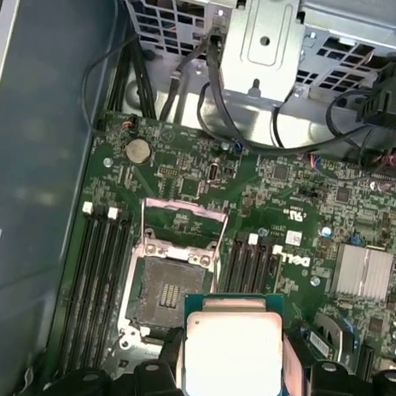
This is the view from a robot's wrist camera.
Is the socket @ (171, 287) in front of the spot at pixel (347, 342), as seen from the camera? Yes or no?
no
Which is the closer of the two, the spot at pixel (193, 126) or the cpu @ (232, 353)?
the cpu @ (232, 353)
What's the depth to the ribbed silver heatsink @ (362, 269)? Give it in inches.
11 in
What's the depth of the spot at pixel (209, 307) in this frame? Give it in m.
0.15 m
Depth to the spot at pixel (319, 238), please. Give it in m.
0.29 m
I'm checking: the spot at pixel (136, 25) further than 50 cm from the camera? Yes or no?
no
